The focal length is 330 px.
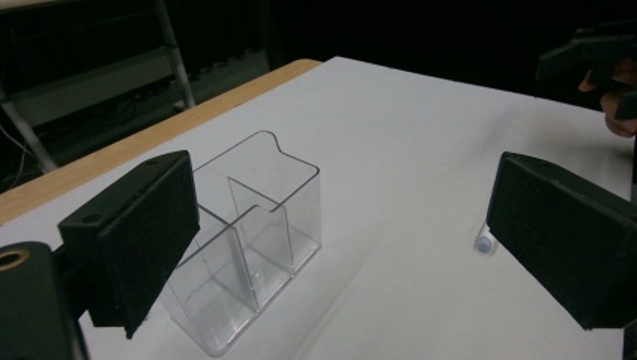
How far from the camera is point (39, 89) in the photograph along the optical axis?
4.474 feet

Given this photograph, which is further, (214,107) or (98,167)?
(214,107)

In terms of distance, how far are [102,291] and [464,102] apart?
1.791 ft

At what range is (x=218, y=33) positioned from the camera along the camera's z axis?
7.804ft

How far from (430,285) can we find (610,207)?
0.717ft

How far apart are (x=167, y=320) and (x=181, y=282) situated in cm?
10.7

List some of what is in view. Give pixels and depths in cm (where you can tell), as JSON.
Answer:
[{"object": "stick", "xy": [487, 242]}, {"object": "organizer", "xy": [241, 240], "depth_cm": 19.5}]

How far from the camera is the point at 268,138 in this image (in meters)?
0.26

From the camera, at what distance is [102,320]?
6.4 centimetres

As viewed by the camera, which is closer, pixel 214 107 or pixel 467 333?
pixel 467 333

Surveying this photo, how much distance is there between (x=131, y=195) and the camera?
0.224ft

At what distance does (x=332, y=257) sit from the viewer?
29.2 centimetres

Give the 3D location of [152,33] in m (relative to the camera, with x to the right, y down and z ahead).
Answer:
(-0.910, -0.804, 1.773)

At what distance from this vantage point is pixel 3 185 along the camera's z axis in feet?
4.98

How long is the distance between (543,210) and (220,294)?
18.0 cm

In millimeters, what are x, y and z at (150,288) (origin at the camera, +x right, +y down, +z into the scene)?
(-38, 24, 73)

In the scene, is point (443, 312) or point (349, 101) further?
point (349, 101)

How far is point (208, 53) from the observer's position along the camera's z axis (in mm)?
2398
